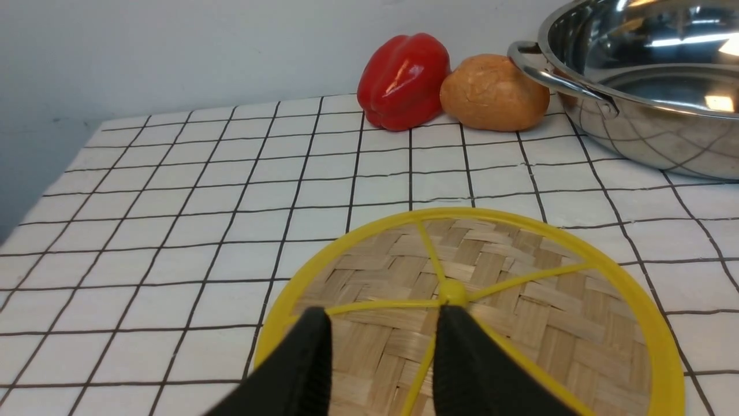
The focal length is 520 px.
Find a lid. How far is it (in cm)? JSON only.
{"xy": [519, 300], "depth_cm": 26.9}
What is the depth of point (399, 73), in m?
0.442
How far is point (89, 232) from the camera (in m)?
0.405
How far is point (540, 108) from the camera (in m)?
0.423
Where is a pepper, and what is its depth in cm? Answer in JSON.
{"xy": [405, 78], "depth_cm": 44.2}
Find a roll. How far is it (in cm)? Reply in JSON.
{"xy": [493, 92], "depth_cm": 41.5}
